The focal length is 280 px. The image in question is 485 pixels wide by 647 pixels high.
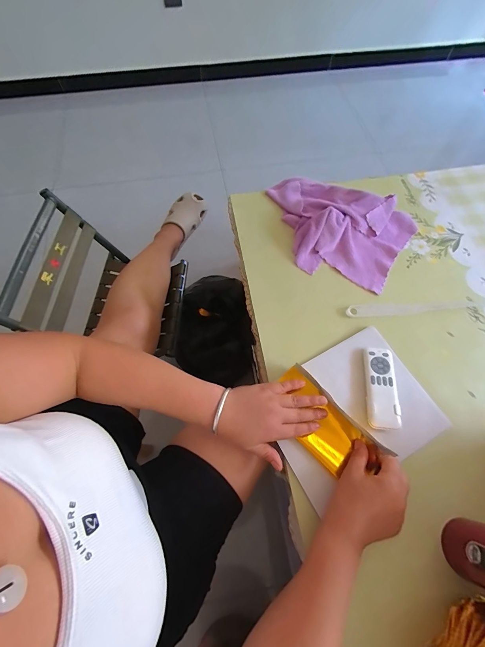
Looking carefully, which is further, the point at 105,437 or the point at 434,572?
the point at 434,572

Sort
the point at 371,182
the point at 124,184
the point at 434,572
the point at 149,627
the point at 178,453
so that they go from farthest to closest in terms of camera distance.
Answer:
the point at 124,184 → the point at 371,182 → the point at 178,453 → the point at 434,572 → the point at 149,627

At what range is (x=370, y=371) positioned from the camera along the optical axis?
452 millimetres

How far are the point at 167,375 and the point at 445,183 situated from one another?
2.483ft

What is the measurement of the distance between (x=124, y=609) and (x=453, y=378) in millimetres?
536

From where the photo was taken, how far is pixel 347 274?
553mm

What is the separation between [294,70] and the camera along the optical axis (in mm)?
1943

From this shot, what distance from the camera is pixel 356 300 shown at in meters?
0.53

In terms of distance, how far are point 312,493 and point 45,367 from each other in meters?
0.37

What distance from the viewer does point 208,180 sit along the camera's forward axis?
1.41 m

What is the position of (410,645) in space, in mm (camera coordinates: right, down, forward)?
(202, 387, 335)

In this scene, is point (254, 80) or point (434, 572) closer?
point (434, 572)

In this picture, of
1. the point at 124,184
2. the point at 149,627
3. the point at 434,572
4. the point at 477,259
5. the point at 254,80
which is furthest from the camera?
the point at 254,80

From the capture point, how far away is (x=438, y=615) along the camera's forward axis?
0.34 meters

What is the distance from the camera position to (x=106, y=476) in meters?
0.29

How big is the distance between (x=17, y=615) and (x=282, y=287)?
19.58 inches

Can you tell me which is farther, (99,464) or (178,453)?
(178,453)

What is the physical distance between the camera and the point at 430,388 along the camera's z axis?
46.8 centimetres

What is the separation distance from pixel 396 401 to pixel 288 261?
0.31 meters

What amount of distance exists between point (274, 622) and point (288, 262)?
0.52 metres

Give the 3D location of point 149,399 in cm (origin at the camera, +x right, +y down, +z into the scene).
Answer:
(-12.5, 10.2, 38.0)

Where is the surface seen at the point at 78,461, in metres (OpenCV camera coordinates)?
(-0.162, 0.136, 0.276)

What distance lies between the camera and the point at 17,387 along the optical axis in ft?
0.90
